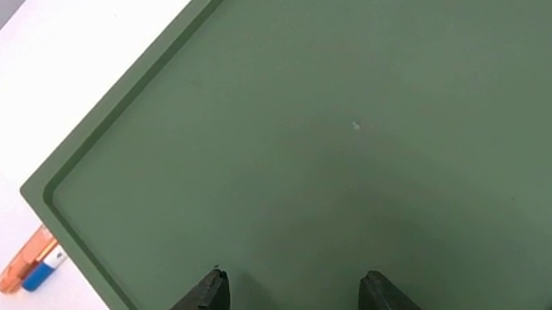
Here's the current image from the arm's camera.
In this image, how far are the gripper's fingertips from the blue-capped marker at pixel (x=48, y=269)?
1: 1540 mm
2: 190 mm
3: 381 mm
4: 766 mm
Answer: 3
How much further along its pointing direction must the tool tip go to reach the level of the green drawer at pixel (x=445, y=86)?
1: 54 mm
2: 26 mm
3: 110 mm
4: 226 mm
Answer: 1
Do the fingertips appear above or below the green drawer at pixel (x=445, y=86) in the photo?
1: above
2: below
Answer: 2
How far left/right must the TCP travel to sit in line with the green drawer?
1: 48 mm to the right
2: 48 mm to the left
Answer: 1
